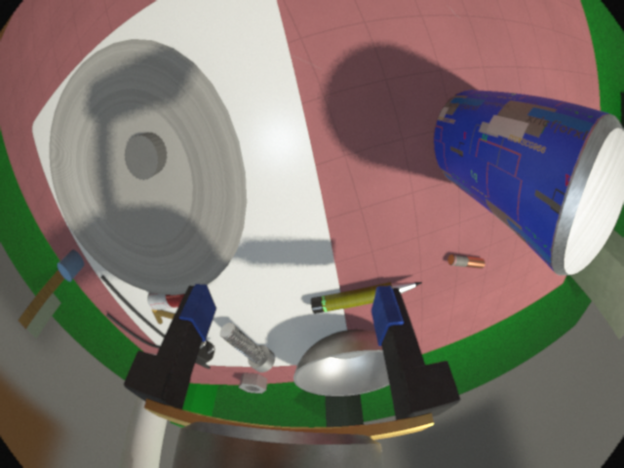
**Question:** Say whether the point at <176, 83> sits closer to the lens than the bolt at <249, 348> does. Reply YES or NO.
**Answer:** YES

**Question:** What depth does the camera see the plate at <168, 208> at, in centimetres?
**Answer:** approx. 15.0 centimetres

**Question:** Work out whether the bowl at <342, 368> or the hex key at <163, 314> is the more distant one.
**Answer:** the bowl

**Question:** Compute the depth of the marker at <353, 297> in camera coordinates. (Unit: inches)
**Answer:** approx. 7.3 inches

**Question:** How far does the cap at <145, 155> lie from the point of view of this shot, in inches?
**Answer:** approx. 4.6 inches

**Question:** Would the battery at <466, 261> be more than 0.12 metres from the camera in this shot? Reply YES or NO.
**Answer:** YES

